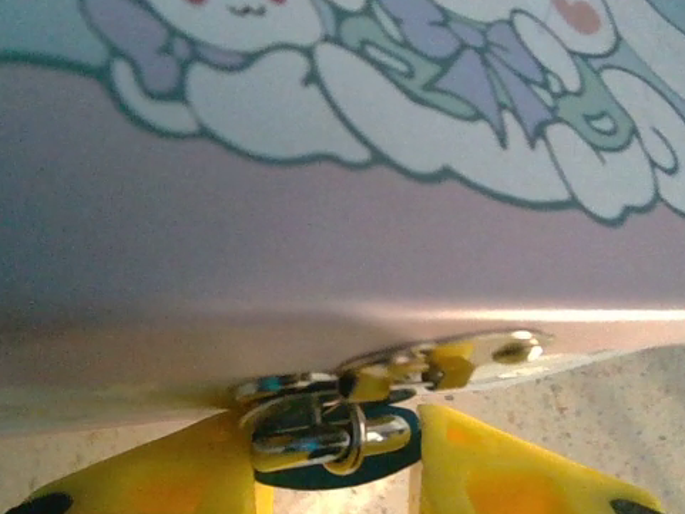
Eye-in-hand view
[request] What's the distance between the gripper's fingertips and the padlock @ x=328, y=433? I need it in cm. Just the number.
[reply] 2.2
